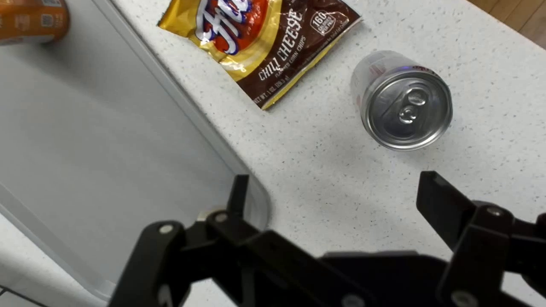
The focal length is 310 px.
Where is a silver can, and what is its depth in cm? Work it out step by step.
Position in the image: (401, 92)
Opposite edges: (379, 142), (418, 64)
Span in the image = √((418 - 379)² + (142 - 64)²) = 87 px
Real span ≈ 5.3 cm
Distance from the camera = focal length · real span / span in the image = 310 · 5.3 / 87 = 18.9 cm
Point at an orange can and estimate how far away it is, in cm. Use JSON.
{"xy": [33, 18], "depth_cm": 26.1}
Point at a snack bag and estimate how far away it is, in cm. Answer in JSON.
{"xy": [268, 37], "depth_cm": 26.5}
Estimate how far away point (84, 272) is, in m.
0.423
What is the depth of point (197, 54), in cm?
29.7
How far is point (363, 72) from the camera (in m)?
0.242
